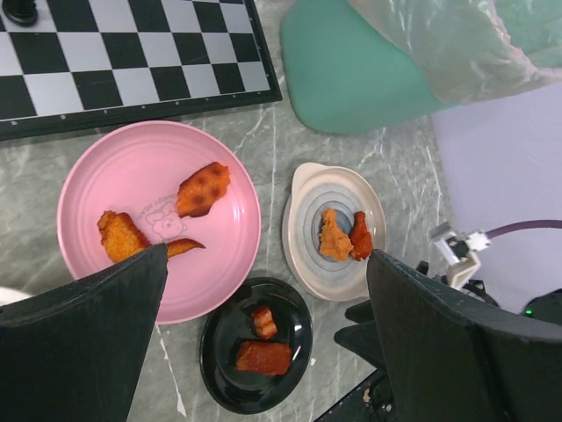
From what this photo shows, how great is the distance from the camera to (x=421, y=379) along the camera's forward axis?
0.092 m

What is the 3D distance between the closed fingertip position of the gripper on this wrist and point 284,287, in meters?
0.280

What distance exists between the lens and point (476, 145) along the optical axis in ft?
2.179

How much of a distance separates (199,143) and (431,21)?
0.800ft

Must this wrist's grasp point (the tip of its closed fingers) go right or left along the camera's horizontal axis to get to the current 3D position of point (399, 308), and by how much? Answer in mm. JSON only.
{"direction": "right", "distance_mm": 44}

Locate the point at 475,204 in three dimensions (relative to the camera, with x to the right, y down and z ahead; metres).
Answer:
(0.398, -0.018, 0.694)

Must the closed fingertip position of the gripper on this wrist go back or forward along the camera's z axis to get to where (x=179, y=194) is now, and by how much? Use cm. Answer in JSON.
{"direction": "forward", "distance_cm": 20.4}

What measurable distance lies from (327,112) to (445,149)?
39.5 cm

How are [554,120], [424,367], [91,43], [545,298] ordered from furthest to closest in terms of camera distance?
[554,120] > [91,43] > [545,298] > [424,367]

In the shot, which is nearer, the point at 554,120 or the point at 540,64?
the point at 540,64

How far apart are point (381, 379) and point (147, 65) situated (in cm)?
52.4

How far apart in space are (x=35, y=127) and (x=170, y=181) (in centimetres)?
12.5

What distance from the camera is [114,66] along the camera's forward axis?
0.326m

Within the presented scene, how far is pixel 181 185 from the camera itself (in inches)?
14.09

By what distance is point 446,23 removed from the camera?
0.270 m

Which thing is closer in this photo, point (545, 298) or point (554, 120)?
point (545, 298)

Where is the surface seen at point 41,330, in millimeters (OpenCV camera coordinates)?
(-50, 25, 72)

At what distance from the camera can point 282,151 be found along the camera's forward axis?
45.8 centimetres

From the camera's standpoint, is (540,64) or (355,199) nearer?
(540,64)

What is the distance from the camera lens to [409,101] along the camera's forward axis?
0.369 metres

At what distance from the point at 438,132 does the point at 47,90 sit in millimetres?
681

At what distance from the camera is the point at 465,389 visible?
0.070 metres

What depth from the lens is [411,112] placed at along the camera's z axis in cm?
41.2

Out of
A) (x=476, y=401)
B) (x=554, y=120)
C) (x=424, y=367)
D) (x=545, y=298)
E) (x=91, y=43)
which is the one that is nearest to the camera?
(x=476, y=401)

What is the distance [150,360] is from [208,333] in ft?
0.201

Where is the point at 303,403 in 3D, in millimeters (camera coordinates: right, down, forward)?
(30, 246, 441)

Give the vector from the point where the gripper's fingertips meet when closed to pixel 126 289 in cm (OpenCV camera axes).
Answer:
(-4.4, 0.7, -3.8)
